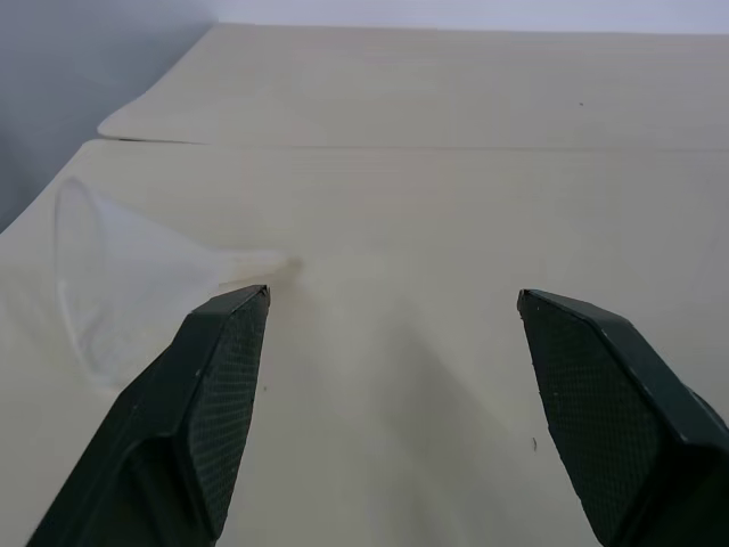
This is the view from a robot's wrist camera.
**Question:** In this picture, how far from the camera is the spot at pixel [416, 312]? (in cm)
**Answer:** The spot at pixel [416, 312] sits about 18.3 cm away.

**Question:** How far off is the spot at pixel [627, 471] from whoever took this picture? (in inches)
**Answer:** Its depth is about 2.5 in.

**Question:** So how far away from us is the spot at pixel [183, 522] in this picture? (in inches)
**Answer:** The camera is 2.5 in from the spot at pixel [183, 522].

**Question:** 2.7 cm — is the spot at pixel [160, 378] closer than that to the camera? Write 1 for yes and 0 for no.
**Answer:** 0

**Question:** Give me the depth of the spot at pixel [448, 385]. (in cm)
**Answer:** I'd estimate 15.2 cm.

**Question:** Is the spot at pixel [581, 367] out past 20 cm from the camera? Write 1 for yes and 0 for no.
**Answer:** 0

